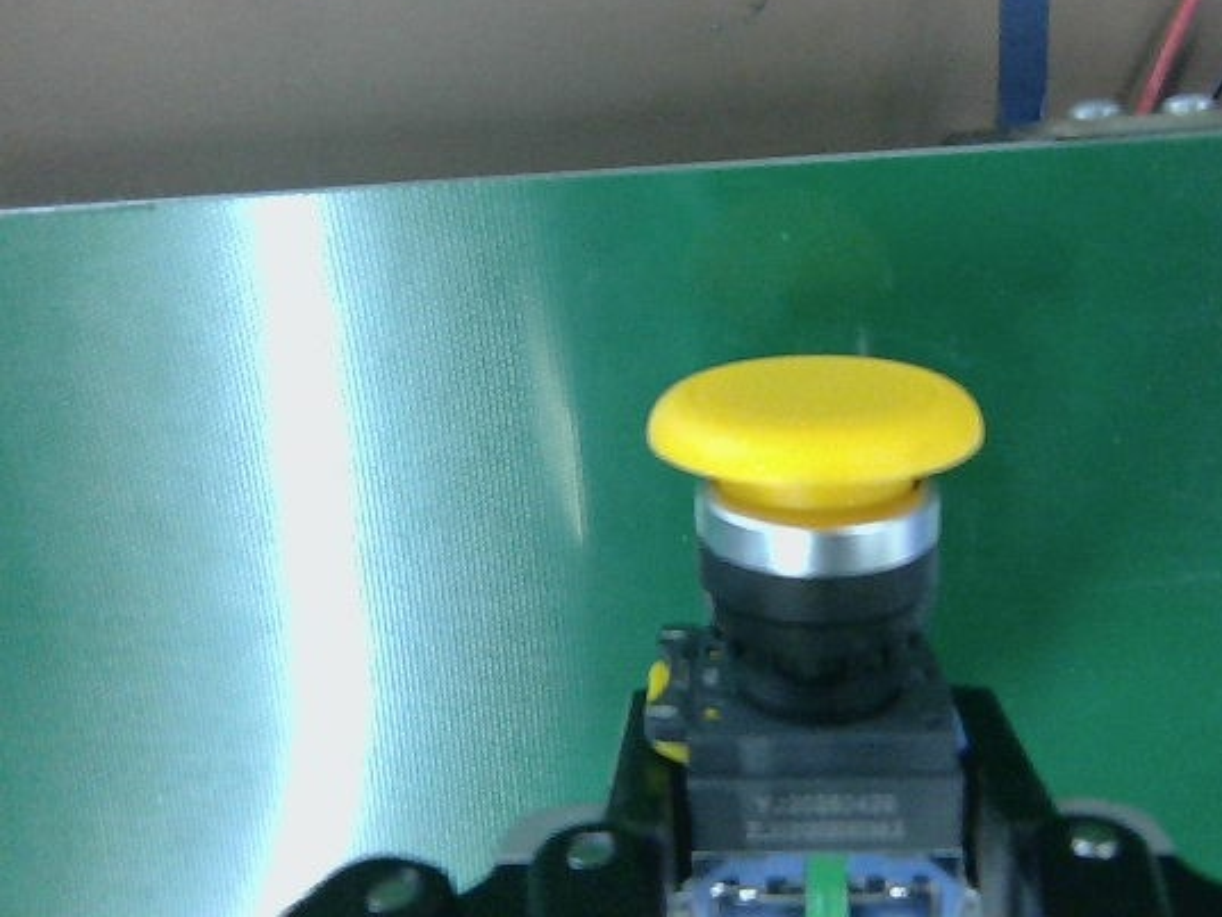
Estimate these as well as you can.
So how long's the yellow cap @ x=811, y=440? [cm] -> about 4.3 centimetres
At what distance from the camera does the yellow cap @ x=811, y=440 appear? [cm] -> about 13.0 centimetres
